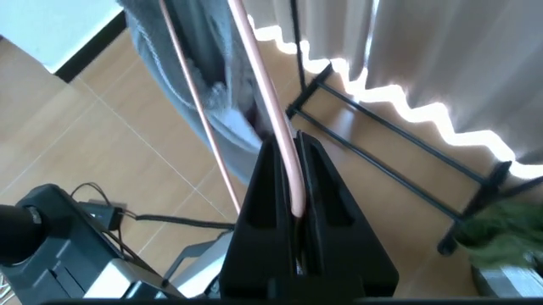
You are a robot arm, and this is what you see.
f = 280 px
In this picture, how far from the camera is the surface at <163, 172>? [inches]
49.0 inches.
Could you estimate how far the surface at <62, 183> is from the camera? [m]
It's 1.359 meters away.
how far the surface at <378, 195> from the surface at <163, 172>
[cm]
91.5 centimeters or so.
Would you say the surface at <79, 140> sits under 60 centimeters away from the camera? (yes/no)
No.
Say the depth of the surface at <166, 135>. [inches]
About 51.4 inches.
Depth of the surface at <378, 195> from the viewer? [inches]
The depth is 40.0 inches.
